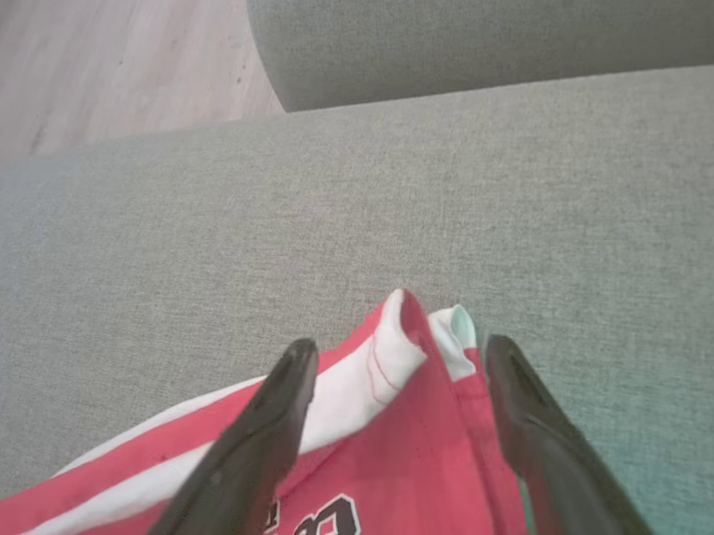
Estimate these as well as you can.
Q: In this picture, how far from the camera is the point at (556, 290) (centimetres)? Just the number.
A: 12.5
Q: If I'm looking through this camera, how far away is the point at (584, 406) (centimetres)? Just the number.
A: 10.8
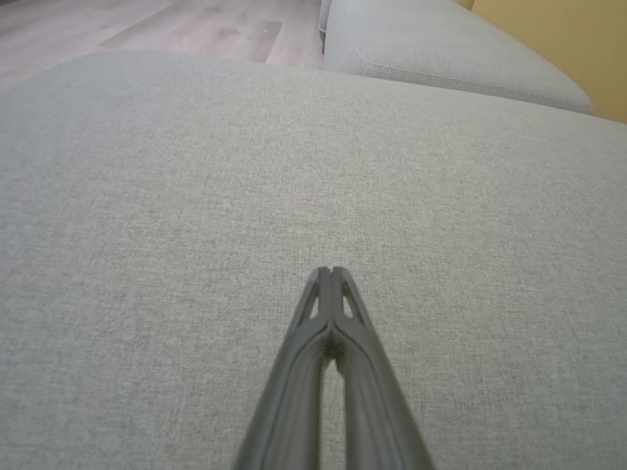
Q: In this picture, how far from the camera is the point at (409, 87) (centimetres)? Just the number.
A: 39.2
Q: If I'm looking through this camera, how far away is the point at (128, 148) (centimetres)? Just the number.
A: 23.5
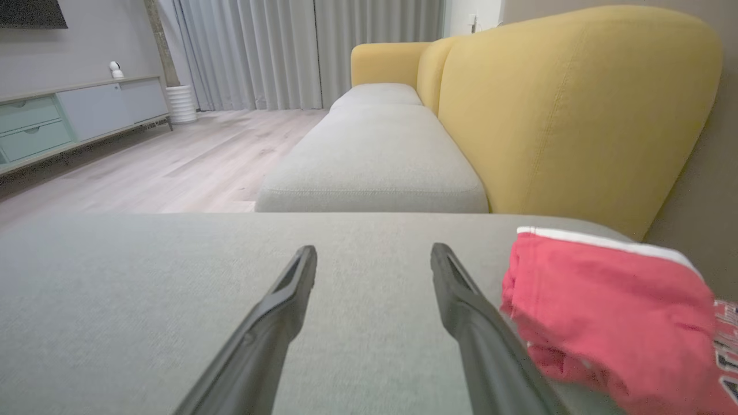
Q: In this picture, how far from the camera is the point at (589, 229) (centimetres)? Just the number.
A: 45.3
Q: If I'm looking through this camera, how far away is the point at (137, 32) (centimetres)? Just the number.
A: 265.7
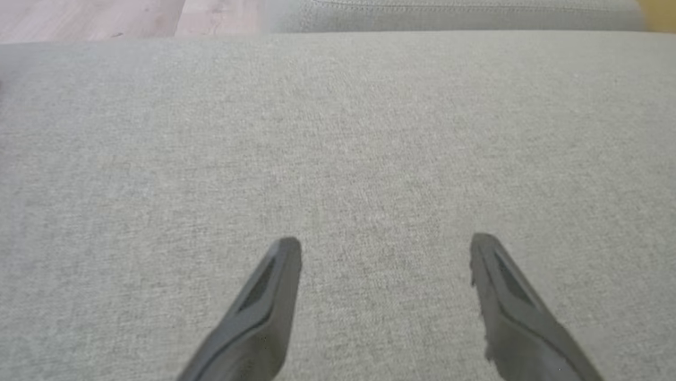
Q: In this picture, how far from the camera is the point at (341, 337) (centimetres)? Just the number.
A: 15.1
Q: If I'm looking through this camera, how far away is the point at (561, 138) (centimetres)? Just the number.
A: 23.8
